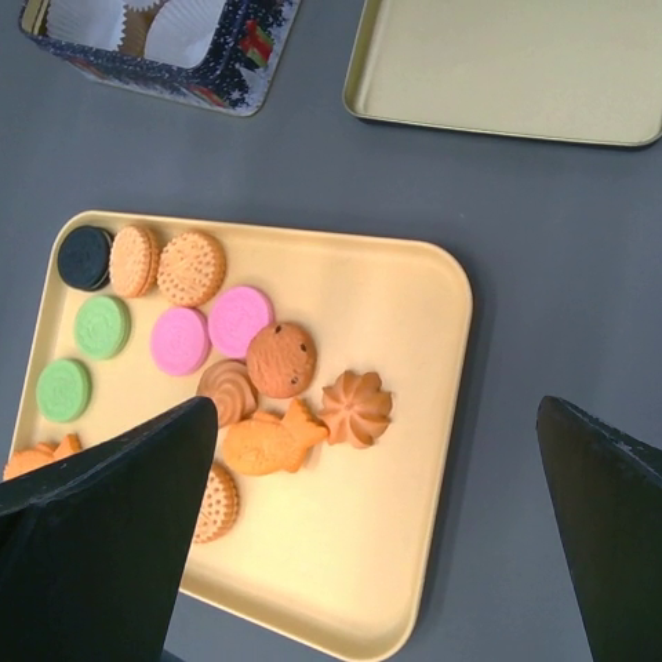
[request] Is the tan cookie at column 193, row 261 closer to the image's right edge than to its left edge?
[reply] no
[request] Suppose you trimmed away the left half of the picture. Would most of the tan cookie at column 193, row 261 remain?
[reply] no
